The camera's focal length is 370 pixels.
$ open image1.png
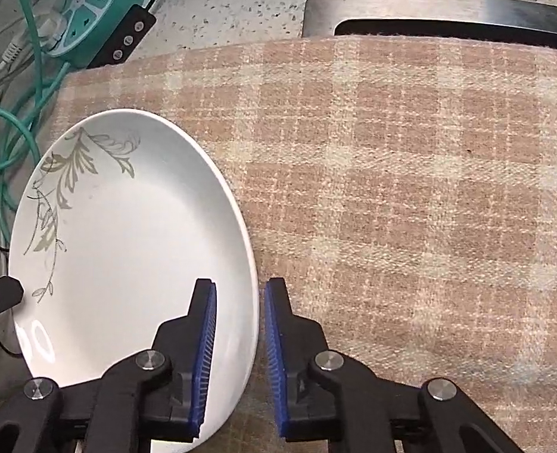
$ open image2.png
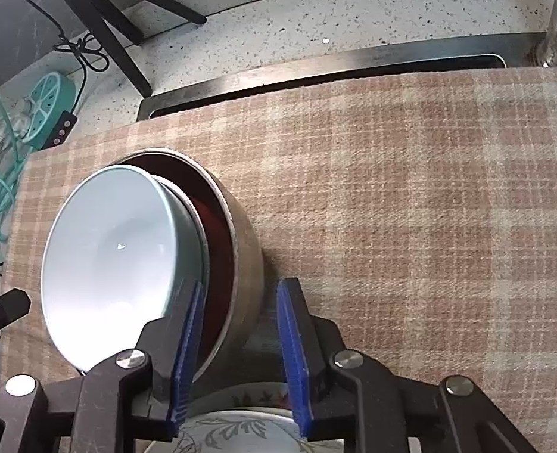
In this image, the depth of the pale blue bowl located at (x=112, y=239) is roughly 18.4 centimetres.
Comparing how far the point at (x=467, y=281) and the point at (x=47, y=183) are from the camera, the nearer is the point at (x=467, y=281).
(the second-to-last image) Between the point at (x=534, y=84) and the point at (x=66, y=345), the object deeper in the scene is the point at (x=66, y=345).
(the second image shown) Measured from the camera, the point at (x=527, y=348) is 16.0 centimetres away.
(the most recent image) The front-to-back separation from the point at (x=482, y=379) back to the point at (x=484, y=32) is 6.5 centimetres.
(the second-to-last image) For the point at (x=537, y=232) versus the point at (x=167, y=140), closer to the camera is the point at (x=537, y=232).
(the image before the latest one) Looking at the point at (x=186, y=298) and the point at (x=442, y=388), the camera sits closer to the point at (x=442, y=388).
